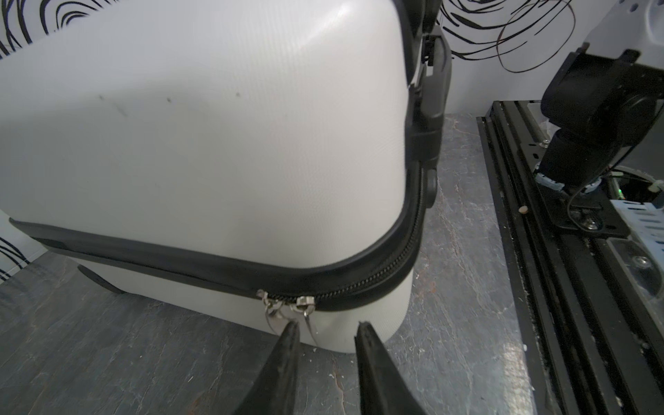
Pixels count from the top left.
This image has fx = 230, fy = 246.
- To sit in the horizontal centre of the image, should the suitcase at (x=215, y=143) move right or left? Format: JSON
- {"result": "right"}
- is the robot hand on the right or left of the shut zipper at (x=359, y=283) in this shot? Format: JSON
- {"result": "left"}
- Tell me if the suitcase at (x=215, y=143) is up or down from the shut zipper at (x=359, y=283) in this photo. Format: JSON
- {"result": "up"}
